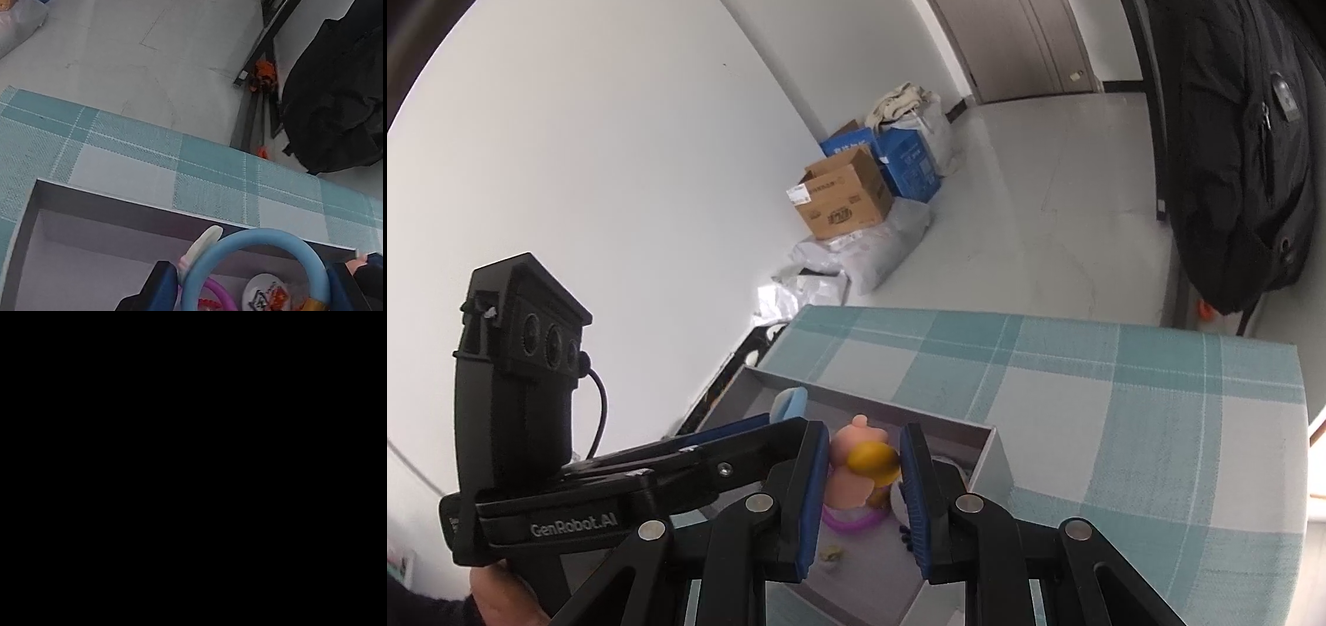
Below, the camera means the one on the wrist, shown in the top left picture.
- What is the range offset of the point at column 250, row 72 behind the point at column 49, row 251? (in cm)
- approximately 92.9 centimeters
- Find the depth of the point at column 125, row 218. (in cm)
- approximately 14.0 centimeters
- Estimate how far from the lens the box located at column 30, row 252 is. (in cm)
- approximately 12.6 centimeters
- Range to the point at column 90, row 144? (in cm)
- approximately 21.8 centimeters
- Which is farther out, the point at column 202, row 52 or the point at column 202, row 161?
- the point at column 202, row 52
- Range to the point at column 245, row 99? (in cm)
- approximately 106.4 centimeters
